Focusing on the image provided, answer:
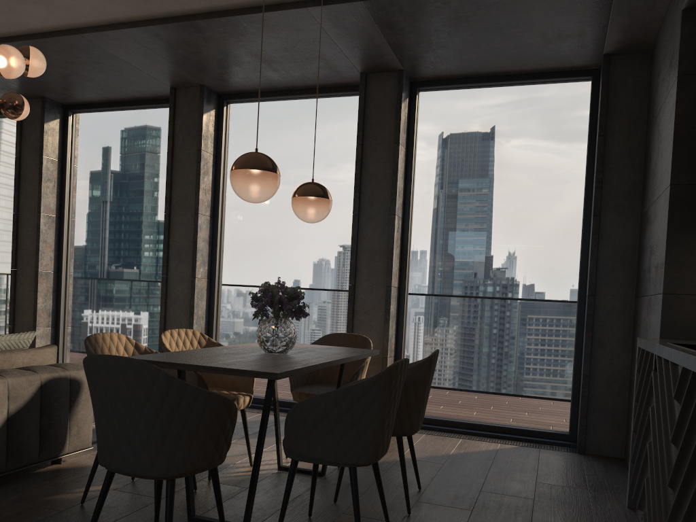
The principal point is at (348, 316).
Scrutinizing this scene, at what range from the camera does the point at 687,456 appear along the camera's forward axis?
2.11 meters

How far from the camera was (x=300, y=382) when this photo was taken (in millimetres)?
4118

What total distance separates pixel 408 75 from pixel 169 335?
3.05 meters

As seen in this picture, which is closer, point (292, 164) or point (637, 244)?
point (637, 244)

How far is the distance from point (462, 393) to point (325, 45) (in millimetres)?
3021

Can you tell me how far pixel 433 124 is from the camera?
521 cm

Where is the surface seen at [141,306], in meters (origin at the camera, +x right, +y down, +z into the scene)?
(-2.14, -0.09, 6.22)

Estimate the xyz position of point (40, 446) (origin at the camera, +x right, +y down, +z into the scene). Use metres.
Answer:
(-1.71, 0.73, 3.33)

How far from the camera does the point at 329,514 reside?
2.99 m

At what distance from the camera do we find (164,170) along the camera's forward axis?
241 inches

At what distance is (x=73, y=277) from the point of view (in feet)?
21.4

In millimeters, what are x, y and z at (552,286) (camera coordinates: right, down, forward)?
(1667, -241, 4899)

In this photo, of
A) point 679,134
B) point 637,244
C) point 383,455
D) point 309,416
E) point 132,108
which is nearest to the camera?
point 309,416

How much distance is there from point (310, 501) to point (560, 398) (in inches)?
108

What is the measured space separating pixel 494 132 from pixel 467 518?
10.9 feet

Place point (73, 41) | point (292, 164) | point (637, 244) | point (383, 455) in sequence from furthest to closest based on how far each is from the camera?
point (292, 164) > point (73, 41) > point (637, 244) > point (383, 455)

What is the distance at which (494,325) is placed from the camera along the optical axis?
505 cm

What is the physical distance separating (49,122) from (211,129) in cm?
192

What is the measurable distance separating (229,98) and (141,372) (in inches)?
173

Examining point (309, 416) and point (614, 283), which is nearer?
point (309, 416)

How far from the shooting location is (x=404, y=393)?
3.05m

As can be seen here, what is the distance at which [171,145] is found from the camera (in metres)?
5.73

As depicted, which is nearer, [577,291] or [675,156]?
[675,156]
